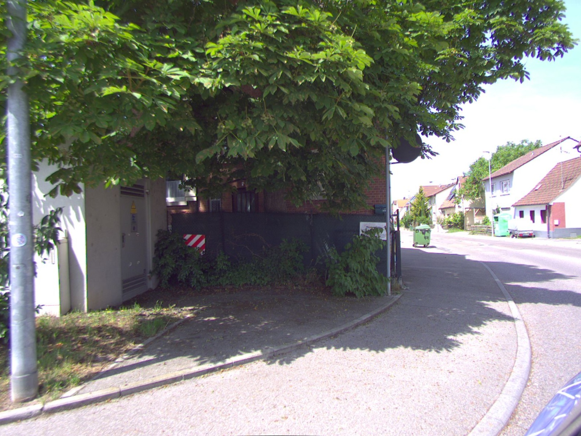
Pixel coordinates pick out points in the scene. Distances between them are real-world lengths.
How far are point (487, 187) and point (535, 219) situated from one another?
12.6 metres

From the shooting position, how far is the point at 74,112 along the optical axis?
289 cm

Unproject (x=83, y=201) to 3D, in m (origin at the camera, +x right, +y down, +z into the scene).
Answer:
(-3.00, -0.22, 5.12)

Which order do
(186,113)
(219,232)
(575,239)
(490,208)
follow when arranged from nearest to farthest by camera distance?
1. (186,113)
2. (219,232)
3. (575,239)
4. (490,208)

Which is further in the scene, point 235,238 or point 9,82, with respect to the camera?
point 235,238

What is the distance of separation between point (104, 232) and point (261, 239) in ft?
11.1

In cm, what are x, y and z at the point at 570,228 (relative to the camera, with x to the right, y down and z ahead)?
(2197, 79, 2905)

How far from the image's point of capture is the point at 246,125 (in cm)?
344

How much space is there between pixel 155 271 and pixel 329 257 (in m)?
3.50

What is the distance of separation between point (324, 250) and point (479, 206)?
150 ft

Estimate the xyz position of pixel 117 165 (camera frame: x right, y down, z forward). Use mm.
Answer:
(-2120, -617, 4341)

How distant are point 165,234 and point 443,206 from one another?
62.1 m

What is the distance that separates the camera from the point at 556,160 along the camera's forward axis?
1380 inches

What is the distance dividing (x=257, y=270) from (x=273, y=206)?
143cm

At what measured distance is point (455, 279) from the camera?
932 cm

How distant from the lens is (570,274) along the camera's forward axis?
10725 mm

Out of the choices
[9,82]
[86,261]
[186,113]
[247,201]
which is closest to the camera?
[9,82]

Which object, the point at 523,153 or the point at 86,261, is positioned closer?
the point at 86,261

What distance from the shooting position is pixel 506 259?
15.7 metres

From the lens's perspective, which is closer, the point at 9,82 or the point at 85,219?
the point at 9,82

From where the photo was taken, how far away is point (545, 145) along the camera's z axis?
128ft

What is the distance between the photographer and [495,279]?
9797 mm

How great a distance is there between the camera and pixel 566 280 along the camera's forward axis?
971cm
